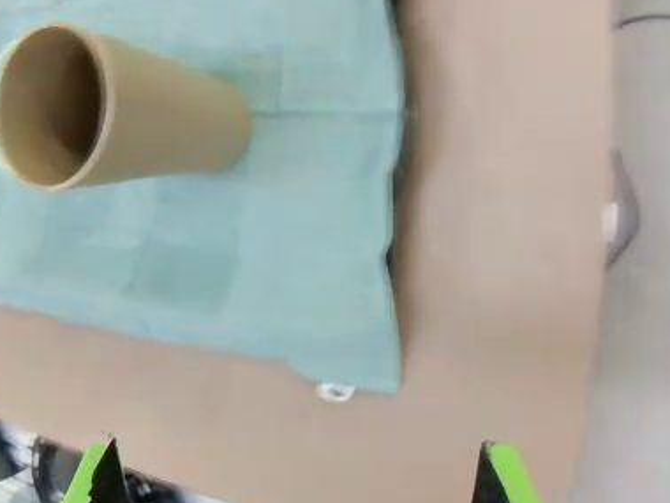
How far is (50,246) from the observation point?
495 millimetres

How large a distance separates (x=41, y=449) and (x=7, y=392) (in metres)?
0.204

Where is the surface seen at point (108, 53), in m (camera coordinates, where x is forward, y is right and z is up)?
(0.274, -0.103, 0.092)

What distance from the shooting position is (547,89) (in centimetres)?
36.0

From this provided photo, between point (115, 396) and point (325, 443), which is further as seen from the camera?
point (115, 396)

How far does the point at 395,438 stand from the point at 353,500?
61mm

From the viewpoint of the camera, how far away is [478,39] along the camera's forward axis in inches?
14.60

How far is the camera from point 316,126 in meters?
0.407

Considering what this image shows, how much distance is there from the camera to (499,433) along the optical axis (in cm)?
39.2

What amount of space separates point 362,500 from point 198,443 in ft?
0.455

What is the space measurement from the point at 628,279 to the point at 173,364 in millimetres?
961

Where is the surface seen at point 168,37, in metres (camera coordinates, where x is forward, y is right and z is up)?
(0.441, -0.120, 0.158)

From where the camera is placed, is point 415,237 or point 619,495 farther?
point 619,495

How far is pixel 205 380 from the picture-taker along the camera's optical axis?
470 millimetres

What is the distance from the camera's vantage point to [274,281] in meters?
0.420

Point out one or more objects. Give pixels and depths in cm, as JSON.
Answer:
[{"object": "taupe cup", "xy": [110, 110], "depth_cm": 27.3}]

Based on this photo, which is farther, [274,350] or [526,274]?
[274,350]

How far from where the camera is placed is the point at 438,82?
383 mm
